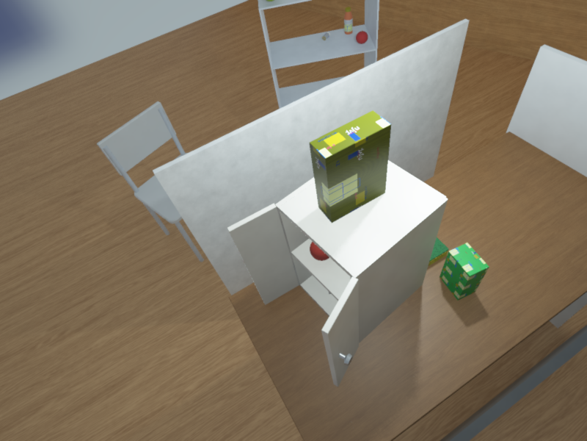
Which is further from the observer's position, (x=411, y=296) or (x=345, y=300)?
(x=411, y=296)

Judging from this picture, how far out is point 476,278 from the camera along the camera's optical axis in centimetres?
103.5

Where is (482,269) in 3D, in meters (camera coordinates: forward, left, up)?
(1.005, -0.523, -0.135)

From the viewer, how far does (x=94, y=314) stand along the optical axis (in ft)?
7.509

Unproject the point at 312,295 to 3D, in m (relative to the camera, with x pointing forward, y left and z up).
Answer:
(1.189, -0.064, -0.244)

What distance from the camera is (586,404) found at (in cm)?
163.8

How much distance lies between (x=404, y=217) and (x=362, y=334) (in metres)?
0.411

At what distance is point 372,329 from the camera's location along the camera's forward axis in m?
1.095

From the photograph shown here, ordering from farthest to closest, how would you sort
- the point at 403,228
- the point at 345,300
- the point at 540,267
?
1. the point at 540,267
2. the point at 403,228
3. the point at 345,300

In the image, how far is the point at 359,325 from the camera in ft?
3.214

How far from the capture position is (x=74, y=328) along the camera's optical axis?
2.246 meters

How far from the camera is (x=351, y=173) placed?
2.463ft

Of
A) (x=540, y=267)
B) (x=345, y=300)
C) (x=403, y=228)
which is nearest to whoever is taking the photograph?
(x=345, y=300)

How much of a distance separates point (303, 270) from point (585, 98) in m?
1.091

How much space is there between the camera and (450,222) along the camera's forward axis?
1296 mm

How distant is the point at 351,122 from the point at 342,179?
11.6 cm

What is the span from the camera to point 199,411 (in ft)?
6.091

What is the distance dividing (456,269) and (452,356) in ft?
0.808

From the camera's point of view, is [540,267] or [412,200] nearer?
[412,200]

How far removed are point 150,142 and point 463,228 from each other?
1.763 m

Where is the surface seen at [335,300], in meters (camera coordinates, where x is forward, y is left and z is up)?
(1.166, -0.135, -0.258)

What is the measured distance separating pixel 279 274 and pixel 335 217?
36.1 cm
